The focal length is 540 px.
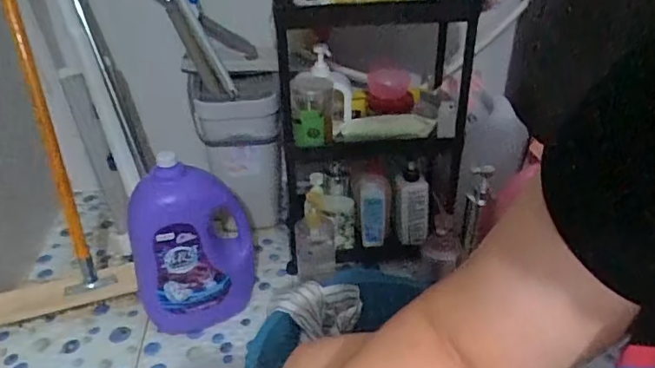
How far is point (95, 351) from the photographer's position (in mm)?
1027

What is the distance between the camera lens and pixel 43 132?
105.9 cm

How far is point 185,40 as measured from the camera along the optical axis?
1197 millimetres

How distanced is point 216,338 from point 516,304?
85.8 cm

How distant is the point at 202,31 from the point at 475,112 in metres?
0.638

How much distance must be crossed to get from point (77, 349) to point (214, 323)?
259 millimetres

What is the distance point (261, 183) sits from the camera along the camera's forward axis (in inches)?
50.42

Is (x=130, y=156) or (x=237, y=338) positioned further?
(x=130, y=156)

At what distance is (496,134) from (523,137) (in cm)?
7.3

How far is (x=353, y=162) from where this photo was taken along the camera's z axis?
112.2 centimetres

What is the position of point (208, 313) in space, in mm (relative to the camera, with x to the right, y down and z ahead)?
(-229, 249, 1036)

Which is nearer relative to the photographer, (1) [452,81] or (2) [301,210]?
(1) [452,81]

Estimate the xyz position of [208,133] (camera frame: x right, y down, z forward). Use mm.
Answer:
(-259, -110, 1172)

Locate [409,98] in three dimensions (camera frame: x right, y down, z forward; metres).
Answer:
(0.204, -0.213, 1.342)

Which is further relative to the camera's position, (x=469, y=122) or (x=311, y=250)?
(x=469, y=122)

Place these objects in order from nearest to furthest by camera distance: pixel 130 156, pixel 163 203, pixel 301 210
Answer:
pixel 163 203 → pixel 130 156 → pixel 301 210

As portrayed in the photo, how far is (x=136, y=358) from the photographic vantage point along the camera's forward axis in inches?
39.75

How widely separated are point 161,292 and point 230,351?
18.2cm

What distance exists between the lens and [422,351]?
0.297 m

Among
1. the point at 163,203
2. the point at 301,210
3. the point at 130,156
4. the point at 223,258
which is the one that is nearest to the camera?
the point at 163,203

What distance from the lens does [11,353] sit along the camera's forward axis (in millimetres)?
1012

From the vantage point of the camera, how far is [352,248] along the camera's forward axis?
1.153 meters

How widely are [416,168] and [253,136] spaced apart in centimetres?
36.3
